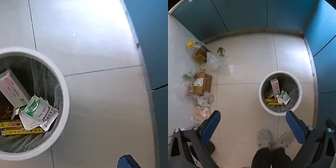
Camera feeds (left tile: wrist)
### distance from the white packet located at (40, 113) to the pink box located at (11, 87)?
Straight line: 9.7 cm.

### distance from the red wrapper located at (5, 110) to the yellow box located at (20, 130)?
Straight line: 10.4 cm.

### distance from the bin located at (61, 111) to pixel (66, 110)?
Straight line: 1.6 cm.

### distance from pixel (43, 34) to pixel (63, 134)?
Straight line: 36.3 cm.

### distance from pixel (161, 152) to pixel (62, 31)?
Straight line: 52.6 cm.

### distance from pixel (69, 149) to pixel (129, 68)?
Straight line: 34.6 cm.

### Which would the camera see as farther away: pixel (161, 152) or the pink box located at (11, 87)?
That's pixel (161, 152).

